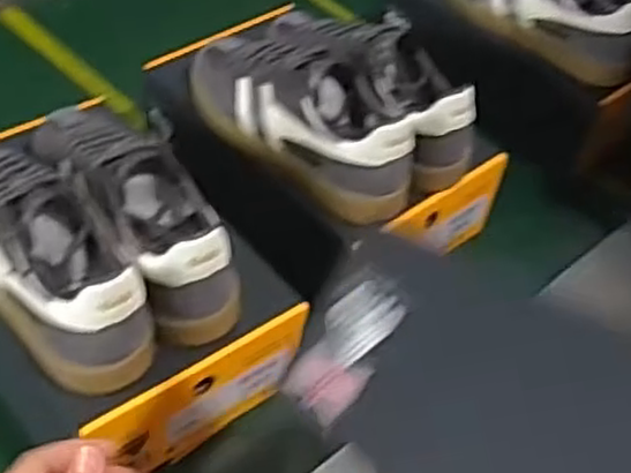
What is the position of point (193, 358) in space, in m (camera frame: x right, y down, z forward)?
(-0.089, 0.089, 0.607)

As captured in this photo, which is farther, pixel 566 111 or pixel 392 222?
pixel 566 111

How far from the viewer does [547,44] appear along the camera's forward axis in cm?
92.6

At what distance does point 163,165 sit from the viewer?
622 mm

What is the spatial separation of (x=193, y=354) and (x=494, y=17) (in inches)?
21.99

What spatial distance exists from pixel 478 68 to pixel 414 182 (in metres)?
0.318

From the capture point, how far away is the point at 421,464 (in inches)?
23.79

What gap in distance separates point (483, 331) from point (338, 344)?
0.214 m

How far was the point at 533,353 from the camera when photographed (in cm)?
56.2

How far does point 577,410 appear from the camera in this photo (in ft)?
1.786

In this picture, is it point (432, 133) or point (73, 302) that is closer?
point (73, 302)

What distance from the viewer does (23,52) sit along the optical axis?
1.004m

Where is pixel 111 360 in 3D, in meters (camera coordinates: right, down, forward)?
(-0.139, 0.085, 0.567)

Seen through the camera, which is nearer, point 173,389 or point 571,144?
point 173,389

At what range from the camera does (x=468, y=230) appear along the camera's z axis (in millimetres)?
849

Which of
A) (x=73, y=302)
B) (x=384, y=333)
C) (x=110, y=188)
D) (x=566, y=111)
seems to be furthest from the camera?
(x=566, y=111)

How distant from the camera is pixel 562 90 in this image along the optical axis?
3.062 ft

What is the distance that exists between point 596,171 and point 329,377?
65.6 centimetres

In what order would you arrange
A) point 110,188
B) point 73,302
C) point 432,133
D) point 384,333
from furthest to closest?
point 432,133 → point 110,188 → point 73,302 → point 384,333

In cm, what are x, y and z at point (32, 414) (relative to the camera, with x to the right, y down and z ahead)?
(-23.7, 15.0, 69.4)

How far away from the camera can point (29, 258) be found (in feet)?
1.832

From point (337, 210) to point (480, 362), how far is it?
215 mm

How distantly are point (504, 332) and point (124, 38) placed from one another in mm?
747
